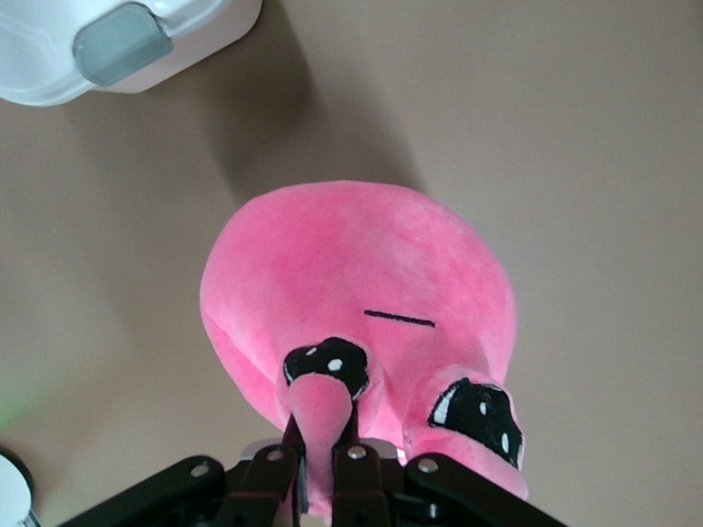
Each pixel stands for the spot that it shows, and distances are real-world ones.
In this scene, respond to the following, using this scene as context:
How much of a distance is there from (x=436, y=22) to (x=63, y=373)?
609mm

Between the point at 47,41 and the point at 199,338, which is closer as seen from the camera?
the point at 47,41

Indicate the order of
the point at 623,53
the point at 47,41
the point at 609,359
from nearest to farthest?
the point at 47,41 < the point at 623,53 < the point at 609,359

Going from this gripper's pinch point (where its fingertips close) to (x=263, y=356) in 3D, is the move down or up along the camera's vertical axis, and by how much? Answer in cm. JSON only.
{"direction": "up", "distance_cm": 2.0}

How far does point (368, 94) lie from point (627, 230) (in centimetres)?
30.8

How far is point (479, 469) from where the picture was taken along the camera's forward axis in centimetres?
14.5

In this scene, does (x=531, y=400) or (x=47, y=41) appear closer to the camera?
(x=47, y=41)

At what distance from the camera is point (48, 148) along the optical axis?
0.473m

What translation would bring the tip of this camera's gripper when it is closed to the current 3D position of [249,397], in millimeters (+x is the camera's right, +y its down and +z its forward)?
(-39, 4, 39)

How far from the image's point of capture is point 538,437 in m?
0.515

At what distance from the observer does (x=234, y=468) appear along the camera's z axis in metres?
0.119

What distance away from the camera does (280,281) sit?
0.659ft

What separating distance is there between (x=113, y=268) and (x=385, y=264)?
16.69 inches

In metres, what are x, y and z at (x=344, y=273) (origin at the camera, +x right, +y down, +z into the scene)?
(-0.005, 0.004, 0.200)

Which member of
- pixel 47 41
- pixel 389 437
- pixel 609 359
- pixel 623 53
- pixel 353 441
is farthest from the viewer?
pixel 609 359

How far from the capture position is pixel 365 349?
17.2cm

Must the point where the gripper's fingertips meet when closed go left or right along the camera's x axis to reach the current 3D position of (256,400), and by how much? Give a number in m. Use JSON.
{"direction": "left", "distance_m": 0.035}

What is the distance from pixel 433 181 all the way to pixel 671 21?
262 millimetres

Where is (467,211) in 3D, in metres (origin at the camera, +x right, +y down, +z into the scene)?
(0.121, -0.058, 0.455)

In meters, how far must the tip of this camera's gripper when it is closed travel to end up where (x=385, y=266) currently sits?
0.076

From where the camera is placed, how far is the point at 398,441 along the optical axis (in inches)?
6.37

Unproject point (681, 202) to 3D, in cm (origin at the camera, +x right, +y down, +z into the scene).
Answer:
(33.9, -6.5, 43.6)

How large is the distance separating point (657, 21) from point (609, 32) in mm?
43

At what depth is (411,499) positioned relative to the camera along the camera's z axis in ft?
0.350

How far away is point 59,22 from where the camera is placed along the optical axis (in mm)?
279

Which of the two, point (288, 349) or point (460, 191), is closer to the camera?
point (288, 349)

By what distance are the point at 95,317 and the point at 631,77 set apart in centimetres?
65.1
